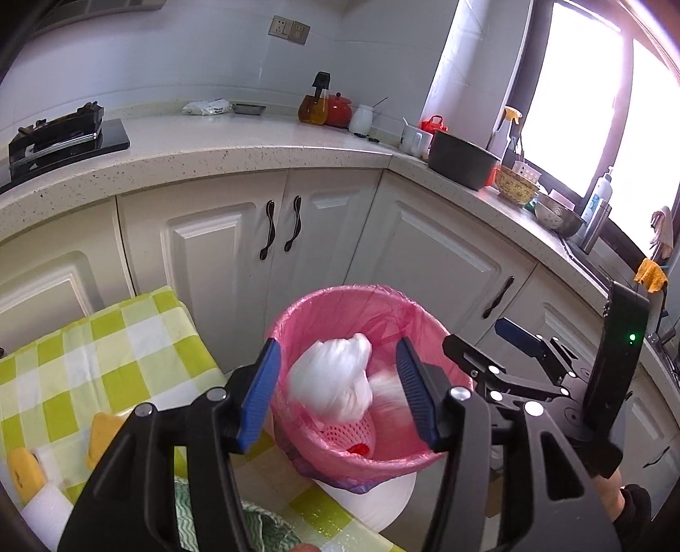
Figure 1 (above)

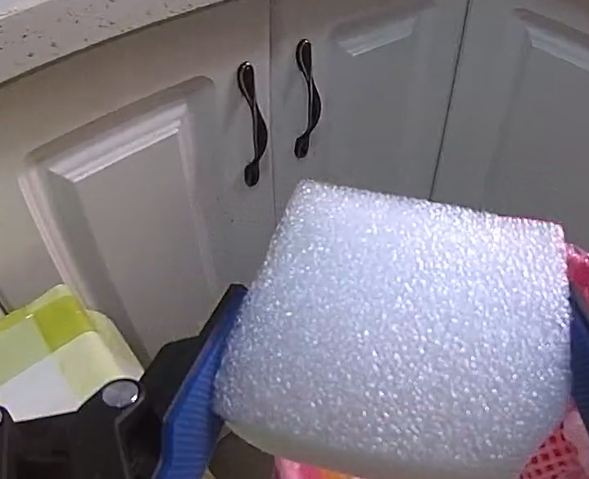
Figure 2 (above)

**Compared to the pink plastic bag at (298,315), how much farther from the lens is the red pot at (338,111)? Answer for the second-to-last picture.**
~0.473 m

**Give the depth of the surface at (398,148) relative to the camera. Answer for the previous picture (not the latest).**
~0.752 m

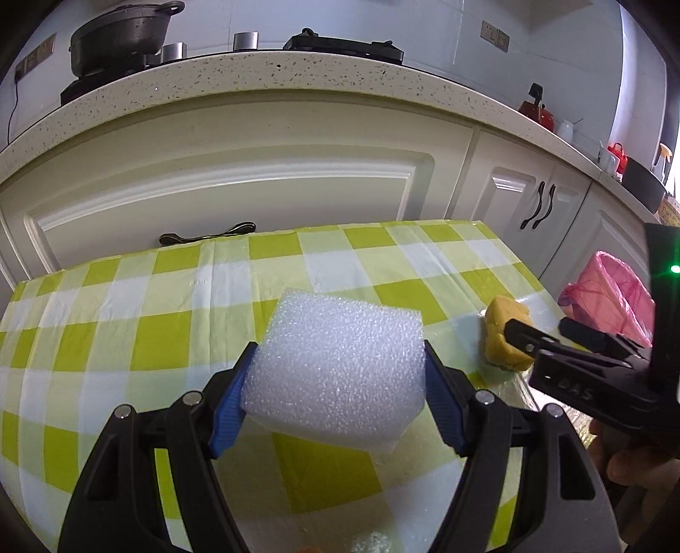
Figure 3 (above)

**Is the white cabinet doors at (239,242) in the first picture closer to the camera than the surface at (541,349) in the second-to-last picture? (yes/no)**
No

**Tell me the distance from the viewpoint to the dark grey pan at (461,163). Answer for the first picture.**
~0.512 m

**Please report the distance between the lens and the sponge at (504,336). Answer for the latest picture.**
~0.167 m

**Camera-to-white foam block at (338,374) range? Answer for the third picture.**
~0.094 m

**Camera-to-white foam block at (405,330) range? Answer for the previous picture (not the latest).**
~0.099 m

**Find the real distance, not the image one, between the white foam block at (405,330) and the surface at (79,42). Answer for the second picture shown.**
~0.261 m

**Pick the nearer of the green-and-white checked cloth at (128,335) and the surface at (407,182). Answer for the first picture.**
The green-and-white checked cloth at (128,335)

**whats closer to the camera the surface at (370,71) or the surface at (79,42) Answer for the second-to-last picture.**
The surface at (79,42)

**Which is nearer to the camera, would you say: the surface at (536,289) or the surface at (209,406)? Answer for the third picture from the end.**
The surface at (209,406)

